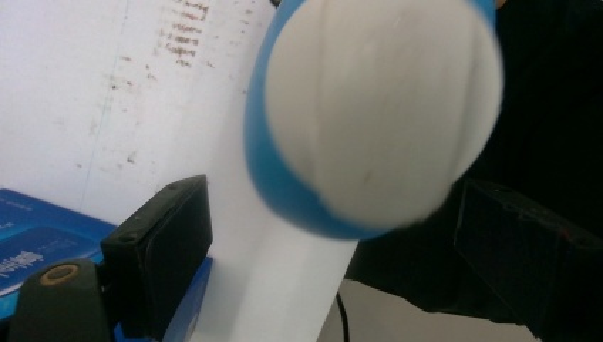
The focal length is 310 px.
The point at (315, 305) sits 13.7 inches from the camera.
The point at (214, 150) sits 12.8 inches from the camera.
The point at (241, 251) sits 13.4 inches from the camera.
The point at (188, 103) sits 12.5 inches from the camera.
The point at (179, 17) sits 12.0 inches from the camera.
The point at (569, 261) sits 2.4 inches from the camera.
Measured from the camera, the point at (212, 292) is 13.8 inches away.
